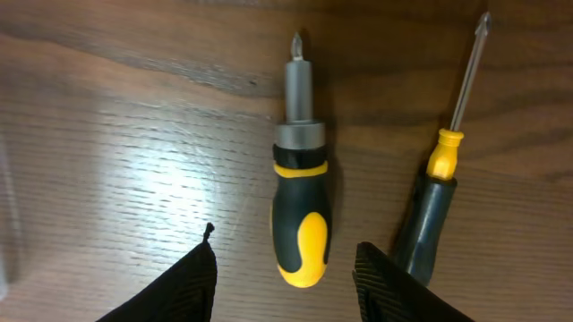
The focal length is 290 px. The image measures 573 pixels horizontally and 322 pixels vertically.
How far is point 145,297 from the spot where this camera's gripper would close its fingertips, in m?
0.04

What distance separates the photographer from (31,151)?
0.473 feet

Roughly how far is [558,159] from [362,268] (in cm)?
14.3

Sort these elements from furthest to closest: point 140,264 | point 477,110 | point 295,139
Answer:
point 140,264, point 477,110, point 295,139

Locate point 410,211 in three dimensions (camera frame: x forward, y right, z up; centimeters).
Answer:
(15.4, 6.7, -2.8)

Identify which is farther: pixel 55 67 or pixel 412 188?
pixel 412 188

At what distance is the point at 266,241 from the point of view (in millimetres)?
168

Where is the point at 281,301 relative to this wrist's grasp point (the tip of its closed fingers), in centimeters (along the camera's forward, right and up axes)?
(9.0, -0.1, -5.6)

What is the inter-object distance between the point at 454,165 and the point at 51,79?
0.19 metres

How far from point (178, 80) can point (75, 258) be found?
0.12m

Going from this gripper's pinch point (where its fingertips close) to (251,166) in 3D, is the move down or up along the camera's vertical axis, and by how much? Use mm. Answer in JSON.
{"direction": "up", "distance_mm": 31}

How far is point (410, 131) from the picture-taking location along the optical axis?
0.478 ft

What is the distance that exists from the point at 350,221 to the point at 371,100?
6.8cm

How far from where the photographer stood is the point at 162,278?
0.225ft

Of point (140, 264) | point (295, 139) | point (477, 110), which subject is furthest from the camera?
point (140, 264)

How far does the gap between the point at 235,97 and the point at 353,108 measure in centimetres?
5.6

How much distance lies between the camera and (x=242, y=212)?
0.526 feet

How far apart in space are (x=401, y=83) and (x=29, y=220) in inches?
8.23

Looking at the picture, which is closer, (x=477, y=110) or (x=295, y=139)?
(x=295, y=139)

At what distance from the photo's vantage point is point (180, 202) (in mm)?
157

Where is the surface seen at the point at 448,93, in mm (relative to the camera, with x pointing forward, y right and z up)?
(139, 79, 32)

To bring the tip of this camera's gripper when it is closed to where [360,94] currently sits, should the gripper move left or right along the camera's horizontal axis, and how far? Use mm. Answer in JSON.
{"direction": "right", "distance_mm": 37}

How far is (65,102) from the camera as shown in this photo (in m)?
0.14

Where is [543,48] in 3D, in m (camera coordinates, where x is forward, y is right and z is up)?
(0.133, 0.120, 0.051)

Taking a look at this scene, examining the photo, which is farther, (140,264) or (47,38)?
(140,264)

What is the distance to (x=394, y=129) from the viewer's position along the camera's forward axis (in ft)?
0.48

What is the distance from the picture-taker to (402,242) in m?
0.16
